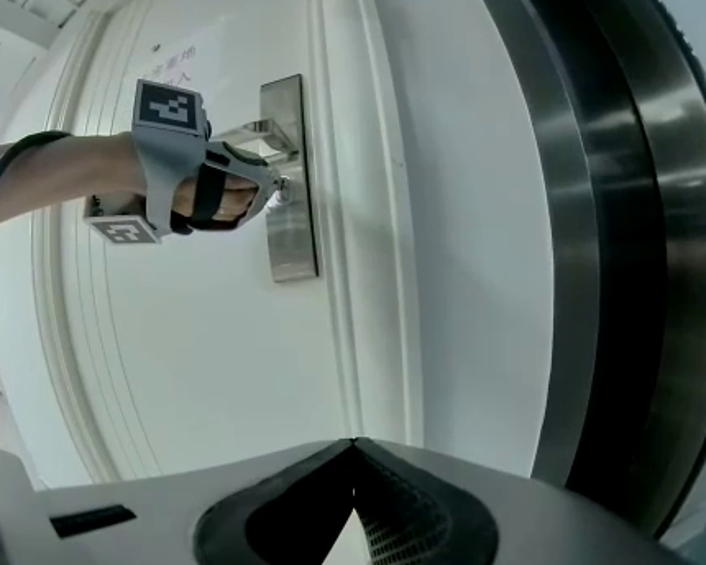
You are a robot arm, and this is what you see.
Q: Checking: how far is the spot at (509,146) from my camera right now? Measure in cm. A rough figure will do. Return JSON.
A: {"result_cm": 27}
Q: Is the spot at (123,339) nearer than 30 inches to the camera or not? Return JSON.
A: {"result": true}
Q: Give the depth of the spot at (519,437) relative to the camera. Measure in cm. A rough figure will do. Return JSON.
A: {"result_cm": 27}
